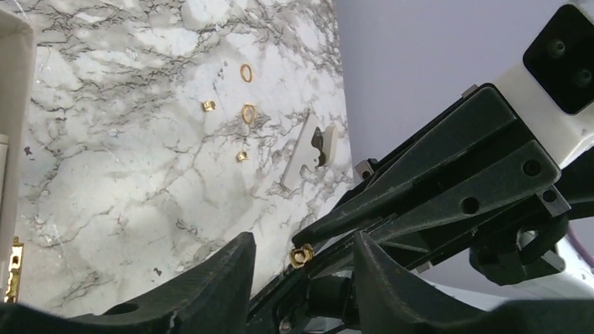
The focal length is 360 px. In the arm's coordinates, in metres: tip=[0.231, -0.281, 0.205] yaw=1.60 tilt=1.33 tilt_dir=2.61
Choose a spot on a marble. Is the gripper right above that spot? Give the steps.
Marble: at (140, 195)
Spot straight below the gripper: (33, 236)
Offset right in the image ≈ 0.077 m
Offset up in the image ≈ 0.032 m
Image right, in the arm's axes = (cos(yaw), sin(yaw)) = (cos(1.60), sin(1.60)) = (-0.029, 1.000)
Image up, in the arm's axes = (-sin(yaw), cos(yaw)) = (-1.000, -0.029)
Move = offset right × image right + offset up × image up = 0.077 × (-0.029, 1.000) + 0.032 × (-1.000, -0.029) = (-0.034, 0.076) m
Target = tip + move = (0.231, -0.281) + (-0.034, 0.076) = (0.197, -0.205) m
Length of the move = √((-0.034)² + 0.076²) = 0.083 m
Lined up (within 0.02 m)? 0.083 ≥ 0.02, so no
